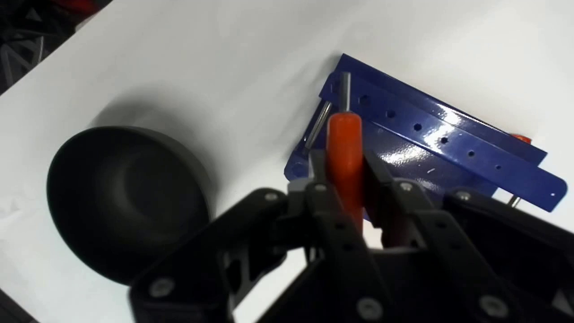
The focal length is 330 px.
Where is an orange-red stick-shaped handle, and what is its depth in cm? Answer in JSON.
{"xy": [344, 139], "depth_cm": 15.1}
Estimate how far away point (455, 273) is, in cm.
7.6
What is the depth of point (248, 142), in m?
0.357
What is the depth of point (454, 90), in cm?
32.0
